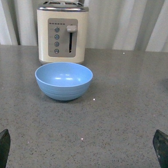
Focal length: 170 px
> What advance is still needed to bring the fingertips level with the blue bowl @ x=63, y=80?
About 354 mm.
